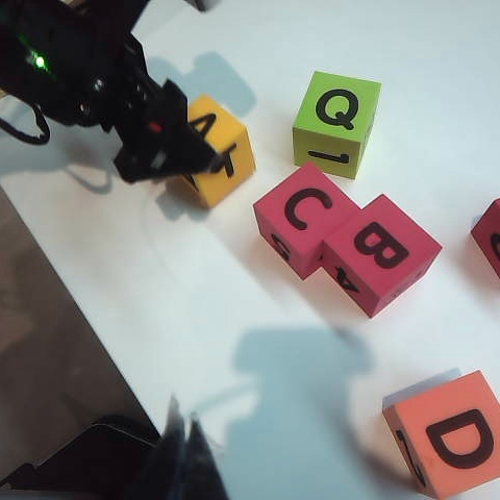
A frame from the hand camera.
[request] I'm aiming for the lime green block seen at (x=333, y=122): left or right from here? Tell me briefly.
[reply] Confirmed: right.
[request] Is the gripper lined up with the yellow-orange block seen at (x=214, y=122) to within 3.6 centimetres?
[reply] Yep.
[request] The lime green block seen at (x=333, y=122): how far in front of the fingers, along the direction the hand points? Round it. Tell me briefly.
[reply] Close to 27 centimetres.
